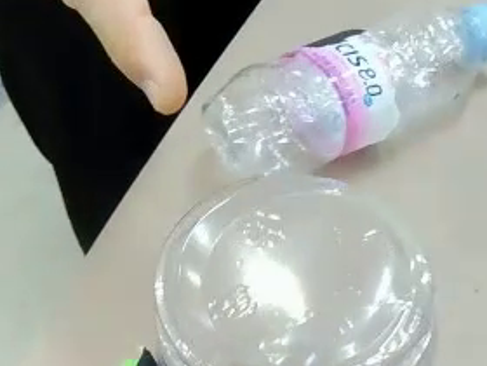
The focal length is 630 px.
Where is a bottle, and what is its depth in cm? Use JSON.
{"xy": [298, 112], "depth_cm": 26.2}
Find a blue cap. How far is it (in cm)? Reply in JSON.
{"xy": [484, 27], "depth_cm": 31.7}
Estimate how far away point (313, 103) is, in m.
0.26
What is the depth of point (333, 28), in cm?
37.6
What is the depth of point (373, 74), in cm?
27.2
